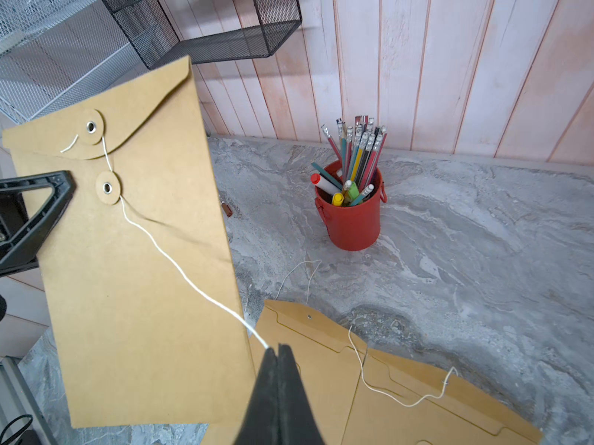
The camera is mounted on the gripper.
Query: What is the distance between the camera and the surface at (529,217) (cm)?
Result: 40.3 centimetres or so.
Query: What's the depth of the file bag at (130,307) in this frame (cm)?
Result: Maybe 17.7 centimetres.
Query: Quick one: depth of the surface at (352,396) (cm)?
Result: Estimated at 32.9 centimetres.
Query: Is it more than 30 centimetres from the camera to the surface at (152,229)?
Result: No.
